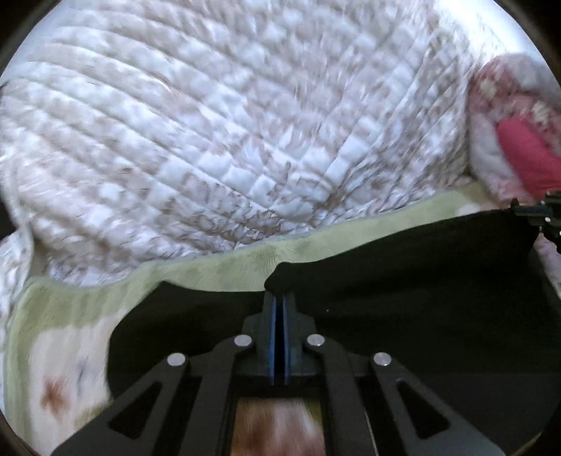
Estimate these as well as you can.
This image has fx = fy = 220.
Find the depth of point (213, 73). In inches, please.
7.3 inches
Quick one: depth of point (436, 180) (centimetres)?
32.8 centimetres
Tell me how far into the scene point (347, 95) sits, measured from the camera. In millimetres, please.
212 millimetres
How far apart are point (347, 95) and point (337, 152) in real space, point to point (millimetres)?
78 millimetres
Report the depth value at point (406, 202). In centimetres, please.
30.7 centimetres
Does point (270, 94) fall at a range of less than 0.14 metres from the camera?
no
